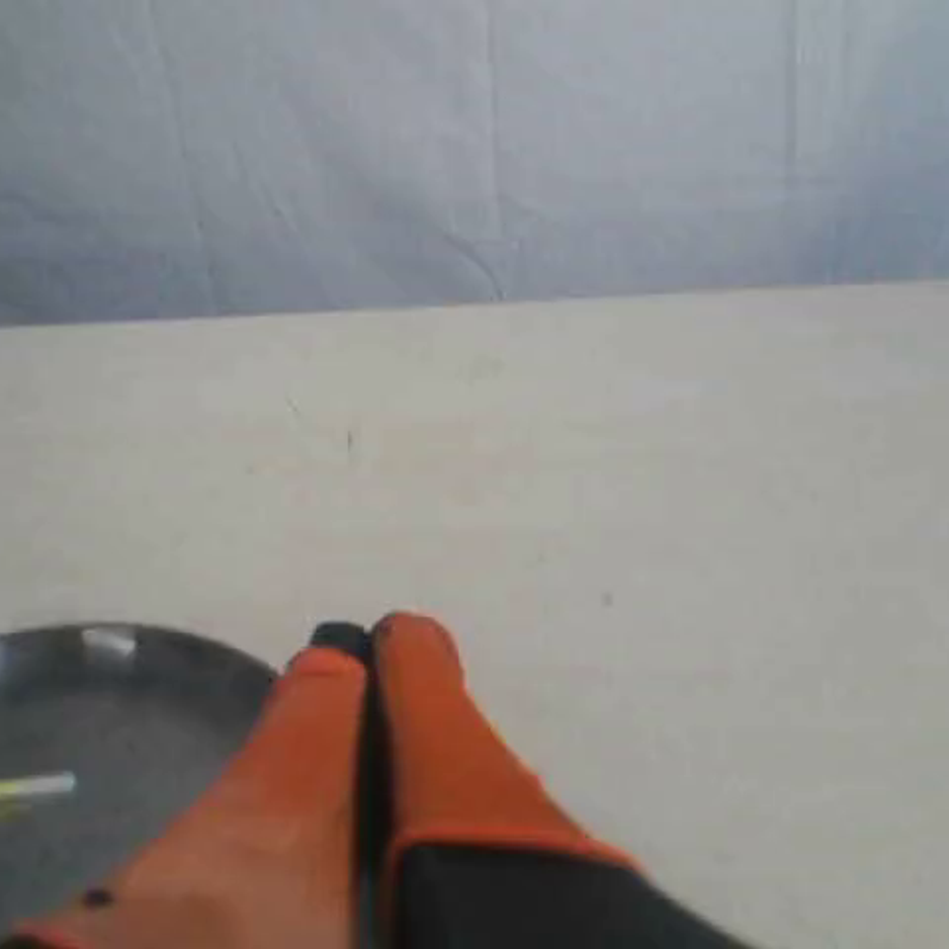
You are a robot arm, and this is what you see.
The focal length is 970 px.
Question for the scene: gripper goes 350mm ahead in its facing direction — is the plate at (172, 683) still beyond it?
No.

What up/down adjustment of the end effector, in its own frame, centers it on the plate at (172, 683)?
Down by 157mm.

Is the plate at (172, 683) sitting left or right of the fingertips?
Left.

